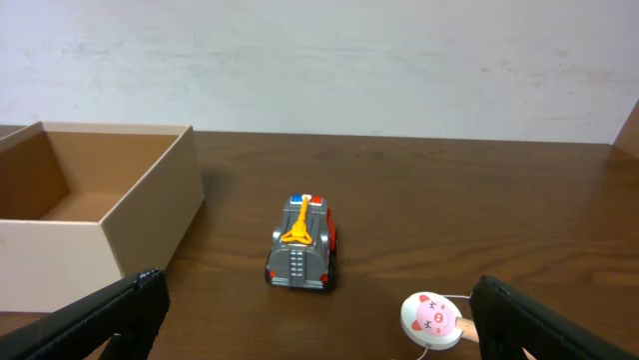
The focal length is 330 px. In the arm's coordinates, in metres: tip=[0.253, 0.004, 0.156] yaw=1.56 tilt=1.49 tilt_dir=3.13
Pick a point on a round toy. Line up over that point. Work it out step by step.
Round toy: at (429, 318)
Where the gripper would land: below the picture
Gap right in the picture ≈ 0.087 m
Gap up in the picture ≈ 0.108 m
Picture right, in the arm's axes = (cos(yaw), sin(yaw)) = (cos(1.56), sin(1.56)) = (0.011, 1.000)
Picture up, in the arm's axes = (-sin(yaw), cos(yaw)) = (-1.000, 0.011)
Move = gap right × picture right + gap up × picture up = 0.087 × (0.011, 1.000) + 0.108 × (-1.000, 0.011) = (-0.107, 0.088) m
New position = tip + move = (0.253, 0.004) + (-0.107, 0.088) = (0.146, 0.092) m
Distance to move = √((-0.107)² + 0.088²) = 0.139 m
Already lined up (within 0.02 m)? 0.139 ≥ 0.02, so no
